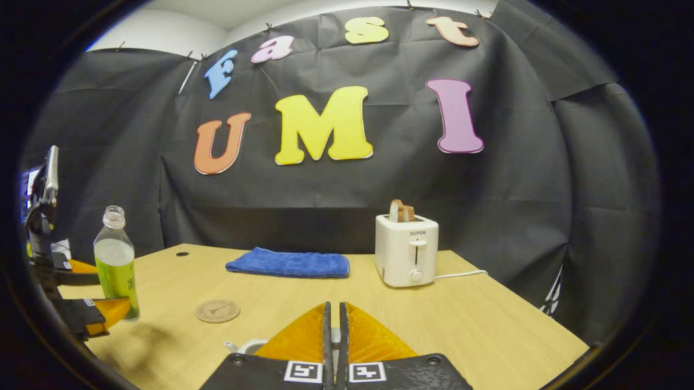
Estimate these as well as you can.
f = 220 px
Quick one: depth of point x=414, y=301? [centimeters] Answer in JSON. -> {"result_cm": 37.4}
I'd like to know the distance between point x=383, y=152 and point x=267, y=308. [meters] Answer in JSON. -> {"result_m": 0.588}
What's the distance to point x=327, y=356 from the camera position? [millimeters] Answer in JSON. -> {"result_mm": 70}
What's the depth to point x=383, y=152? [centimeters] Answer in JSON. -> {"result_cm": 66.9}
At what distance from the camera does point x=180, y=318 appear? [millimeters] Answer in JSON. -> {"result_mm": 240}
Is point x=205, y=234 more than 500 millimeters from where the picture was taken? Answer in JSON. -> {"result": true}
